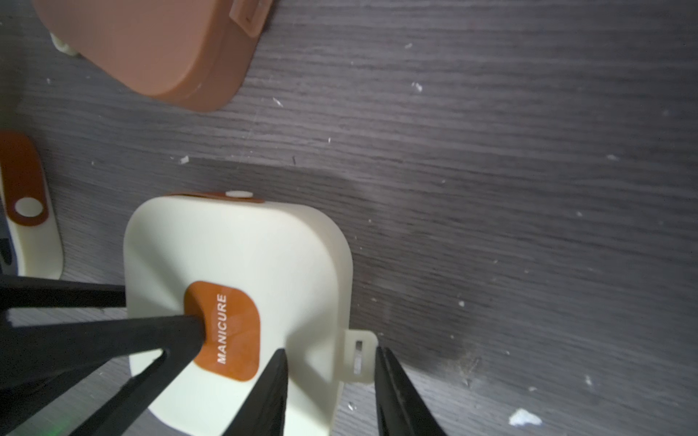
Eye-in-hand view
Sharing only one half of the picture, left or right, which half would mostly leave out the brown case at [151, 48]?
Right

Say the brown case at [151, 48] is blown rightward. Does it drift toward the edge or the middle of the image?
The middle

